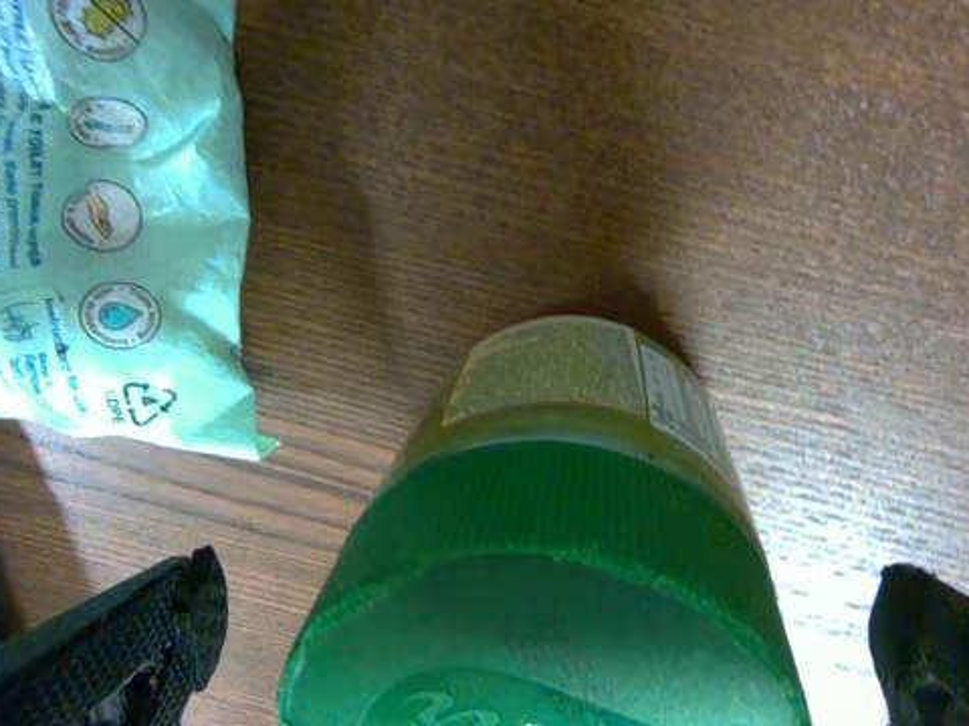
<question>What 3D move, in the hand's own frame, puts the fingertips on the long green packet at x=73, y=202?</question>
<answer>Left: 3.1 in, up: 1.9 in, forward: 1.6 in.</answer>
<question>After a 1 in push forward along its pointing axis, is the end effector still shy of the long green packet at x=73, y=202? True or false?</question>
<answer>True.</answer>
